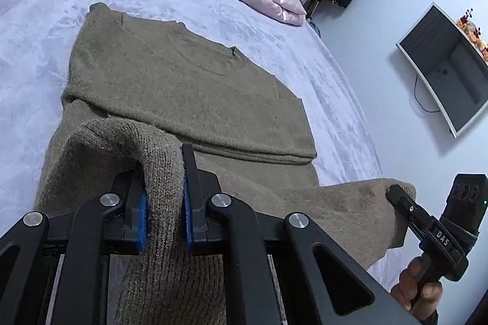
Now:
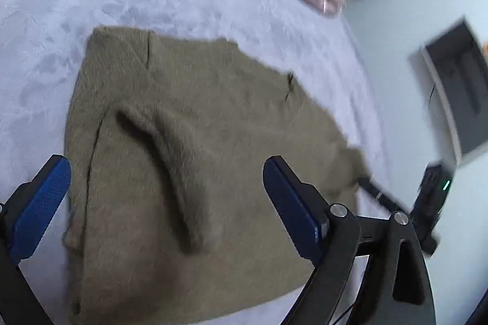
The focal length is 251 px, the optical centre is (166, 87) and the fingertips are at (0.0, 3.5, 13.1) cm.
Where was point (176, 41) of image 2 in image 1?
[140, 18]
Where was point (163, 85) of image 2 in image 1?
[131, 33]
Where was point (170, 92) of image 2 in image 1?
[135, 37]
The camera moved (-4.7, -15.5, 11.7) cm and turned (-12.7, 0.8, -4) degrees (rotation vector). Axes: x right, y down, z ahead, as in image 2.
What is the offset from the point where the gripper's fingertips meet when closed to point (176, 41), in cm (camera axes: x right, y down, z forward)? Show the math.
Same point in image 1: (140, 18)
Lens distortion: small
Without the rotation = (140, 18) rotated by (12.7, -0.8, 4) degrees = (141, -49)
Disparity in y = -49 - 41 = -90 px
Pixels from centre = -49 - 87 = -136 px
Depth = (focal length · move down - pixels from centre · move ahead) / disparity = (251 · (-15.5) - (-136) · 11.7) / (-90) = (-3890.5 - (-1591.2)) / (-90) = -2299.3 / (-90) = 25.5 cm
Right of the camera = (x - centre x) · depth / focal length = (176 - 166) · 25.5 / 251 = 1.0 cm
Down from the camera = (y - centre y) · depth / focal length = (41 - 87) · 25.5 / 251 = -4.7 cm
From the fingertips = (right, down, depth) - fingertips = (1.0, -4.7, 25.5) - (0.0, 3.5, 13.1) = (1.0, -8.2, 12.4) cm
Would closing now pinch that exact spot? no
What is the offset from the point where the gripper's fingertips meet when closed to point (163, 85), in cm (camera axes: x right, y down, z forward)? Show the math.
Same point in image 1: (131, 33)
Lens distortion: small
Without the rotation = (131, 33) rotated by (12.7, -0.8, 4) degrees = (131, -32)
Disparity in y = -32 - 85 = -117 px
Pixels from centre = -32 - 87 = -119 px
Depth = (focal length · move down - pixels from centre · move ahead) / disparity = (251 · (-15.5) - (-119) · 11.7) / (-117) = (-3890.5 - (-1392.3)) / (-117) = -2498.2 / (-117) = 21.4 cm
Right of the camera = (x - centre x) · depth / focal length = (163 - 166) · 21.4 / 251 = -0.3 cm
Down from the camera = (y - centre y) · depth / focal length = (85 - 87) · 21.4 / 251 = -0.2 cm
From the fingertips = (right, down, depth) - fingertips = (-0.3, -0.2, 21.4) - (0.0, 3.5, 13.1) = (-0.3, -3.7, 8.3) cm
Would closing now pinch that exact spot? no
